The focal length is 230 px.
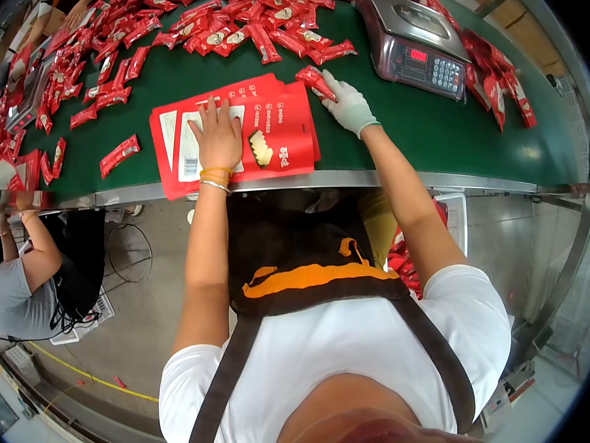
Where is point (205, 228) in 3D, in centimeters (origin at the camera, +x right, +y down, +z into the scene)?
(-14.6, 1.1, 35.3)

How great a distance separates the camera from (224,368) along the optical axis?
19.5 cm

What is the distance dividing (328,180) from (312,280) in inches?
10.62

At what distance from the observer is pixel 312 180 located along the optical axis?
48.9 centimetres

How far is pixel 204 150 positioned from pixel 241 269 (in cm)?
26.2

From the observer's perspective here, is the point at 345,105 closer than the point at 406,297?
No

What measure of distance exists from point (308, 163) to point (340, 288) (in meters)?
0.24

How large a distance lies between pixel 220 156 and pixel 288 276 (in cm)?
22.9

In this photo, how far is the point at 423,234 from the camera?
1.055ft

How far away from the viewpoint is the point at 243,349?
0.705 feet

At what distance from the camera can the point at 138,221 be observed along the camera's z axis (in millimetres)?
1041

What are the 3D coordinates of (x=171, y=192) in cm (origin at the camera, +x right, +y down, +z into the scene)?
(-25.3, -6.0, 41.5)

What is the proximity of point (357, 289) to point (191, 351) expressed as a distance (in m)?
0.22

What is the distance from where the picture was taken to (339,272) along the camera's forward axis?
28.7 centimetres

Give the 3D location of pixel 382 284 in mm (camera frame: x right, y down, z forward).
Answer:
(107, 76, 254)

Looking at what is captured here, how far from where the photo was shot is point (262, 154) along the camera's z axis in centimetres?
40.2

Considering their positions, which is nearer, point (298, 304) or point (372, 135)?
point (298, 304)

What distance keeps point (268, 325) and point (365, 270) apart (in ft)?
0.47

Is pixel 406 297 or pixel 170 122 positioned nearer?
pixel 406 297

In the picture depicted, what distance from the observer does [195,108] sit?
42.0 cm

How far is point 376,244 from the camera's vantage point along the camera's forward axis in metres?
0.59

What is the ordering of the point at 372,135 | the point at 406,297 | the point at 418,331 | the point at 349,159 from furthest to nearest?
the point at 349,159 → the point at 372,135 → the point at 406,297 → the point at 418,331

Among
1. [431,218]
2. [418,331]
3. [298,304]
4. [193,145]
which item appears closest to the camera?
[418,331]
